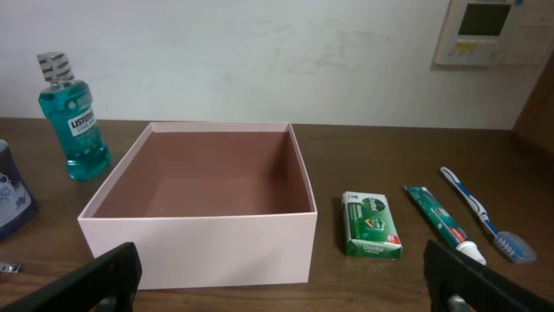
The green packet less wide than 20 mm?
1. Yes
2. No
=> 2. No
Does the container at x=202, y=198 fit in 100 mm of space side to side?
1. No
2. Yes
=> 1. No
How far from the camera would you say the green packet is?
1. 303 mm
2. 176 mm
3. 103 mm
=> 1. 303 mm
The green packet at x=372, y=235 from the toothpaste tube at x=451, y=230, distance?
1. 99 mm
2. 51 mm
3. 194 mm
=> 1. 99 mm
